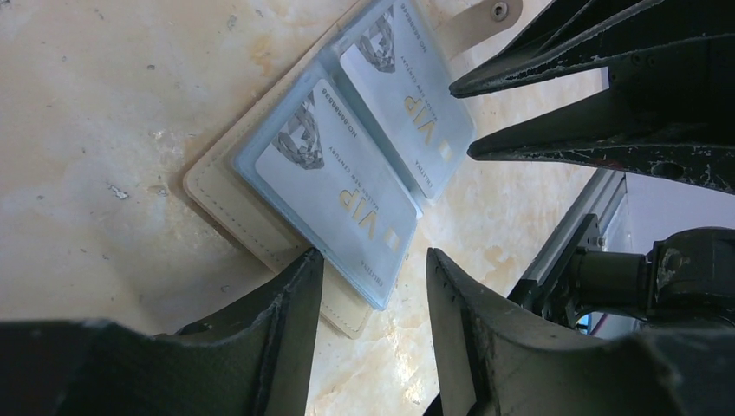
**In this photo, which edge of the tan wallet faces toward the silvery VIP credit card at (391, 62): right or left?
1. left
2. right**
2. right

**If the robot visits the silvery VIP credit card at (391, 62) first and then the tan wallet, which way does it travel between them, left or right?
1. left
2. right**
1. left

**Suppose the image is mirrored top-to-bottom; is the silvery VIP credit card at (391, 62) then positioned lower in it than the tan wallet?
1. no
2. yes**
2. yes

